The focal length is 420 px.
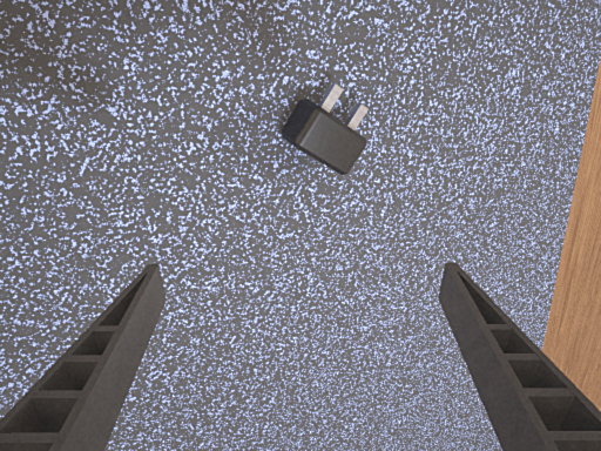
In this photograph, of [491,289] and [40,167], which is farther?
[491,289]

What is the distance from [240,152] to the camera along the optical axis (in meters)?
0.239

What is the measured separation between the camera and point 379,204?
1.003ft

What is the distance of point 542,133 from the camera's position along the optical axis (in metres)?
0.346

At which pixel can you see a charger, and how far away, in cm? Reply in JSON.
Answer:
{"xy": [326, 132], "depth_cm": 22.8}

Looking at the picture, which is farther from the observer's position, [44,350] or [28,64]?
[44,350]

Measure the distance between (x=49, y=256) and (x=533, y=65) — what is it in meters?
0.342

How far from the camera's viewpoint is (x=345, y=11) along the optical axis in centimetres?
22.6

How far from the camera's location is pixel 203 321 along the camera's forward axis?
287 mm

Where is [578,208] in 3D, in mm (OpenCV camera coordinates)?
(1171, -72, 1756)

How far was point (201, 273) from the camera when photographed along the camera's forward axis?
0.267 metres

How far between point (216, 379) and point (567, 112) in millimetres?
359

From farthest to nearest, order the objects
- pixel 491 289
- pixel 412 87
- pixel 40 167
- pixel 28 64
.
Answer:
pixel 491 289
pixel 412 87
pixel 40 167
pixel 28 64

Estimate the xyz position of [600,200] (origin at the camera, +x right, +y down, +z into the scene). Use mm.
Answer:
(1299, -109, 1803)

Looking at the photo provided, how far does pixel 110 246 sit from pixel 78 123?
2.73 inches

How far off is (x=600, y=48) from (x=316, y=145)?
265 millimetres

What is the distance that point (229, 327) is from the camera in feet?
0.983

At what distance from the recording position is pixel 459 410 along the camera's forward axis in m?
0.542
